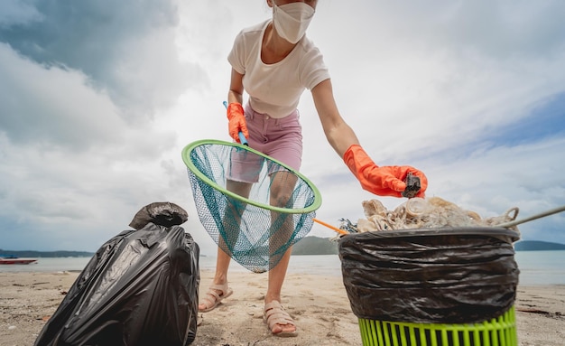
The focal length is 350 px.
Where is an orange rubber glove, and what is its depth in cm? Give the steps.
Position in the image: (381, 174)
Edges: (343, 159), (424, 191)
Span in pixels = sqrt((424 - 343)**2 + (191 - 159)**2) = 87 px
True span ~ 23.7 cm
Depth = focal length * true span / span in pixels = 350 * 23.7 / 87 = 95.3 cm
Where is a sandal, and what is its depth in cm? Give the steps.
Position in the image: (278, 319)
Edges: (266, 303), (291, 335)
Span in pixels = sqrt((291 - 266)**2 + (335 - 303)**2) = 41 px
True span ~ 13.8 cm
Depth = focal length * true span / span in pixels = 350 * 13.8 / 41 = 117.8 cm
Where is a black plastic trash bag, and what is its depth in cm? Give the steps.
Position in the image: (430, 275)
Edges: (343, 275), (518, 273)
Span in pixels = sqrt((518 - 343)**2 + (275 - 273)**2) = 175 px
True span ~ 33.4 cm
Depth = focal length * true span / span in pixels = 350 * 33.4 / 175 = 66.8 cm
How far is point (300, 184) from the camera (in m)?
1.212
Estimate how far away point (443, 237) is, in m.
0.661
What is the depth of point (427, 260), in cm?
66.0
